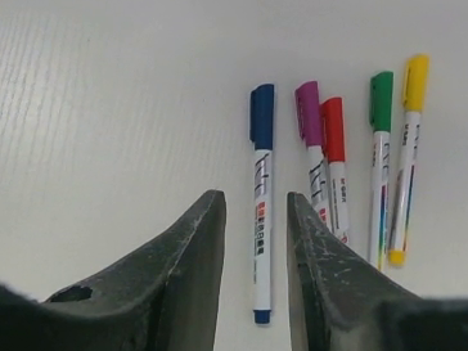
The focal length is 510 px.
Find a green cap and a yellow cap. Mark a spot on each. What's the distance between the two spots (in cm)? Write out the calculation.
Green cap: pixel (382, 82), depth: about 33.1 cm
Yellow cap: pixel (419, 63), depth: about 34.3 cm
Offset in the image plane: about 3.2 cm
Depth offset = 34.3 - 33.1 = 1.2 cm
Total distance = sqrt(offset in the image plane^2 + depth offset^2) = sqrt(3.2^2 + 1.2^2) = 3.4 cm
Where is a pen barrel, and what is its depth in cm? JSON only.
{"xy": [378, 223], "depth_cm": 31.3}
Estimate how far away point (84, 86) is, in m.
0.294
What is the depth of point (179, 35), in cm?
31.4
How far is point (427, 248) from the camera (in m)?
0.321
